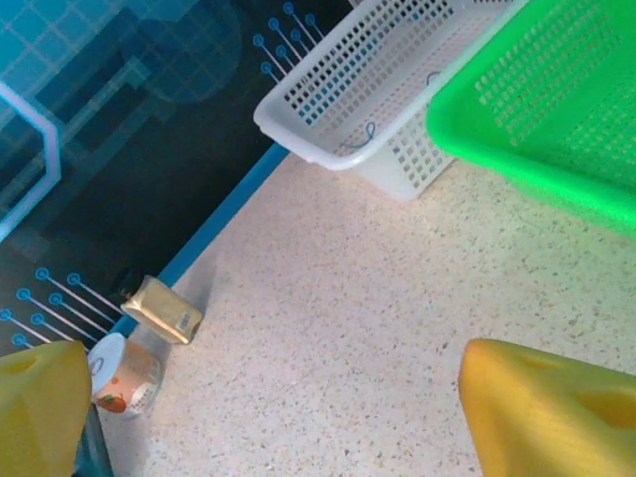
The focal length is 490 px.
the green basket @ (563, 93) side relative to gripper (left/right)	right
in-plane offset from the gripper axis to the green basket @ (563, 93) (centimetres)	25 to the right, then 4 down
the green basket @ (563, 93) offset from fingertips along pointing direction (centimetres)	34
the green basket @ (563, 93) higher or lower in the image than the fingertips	higher
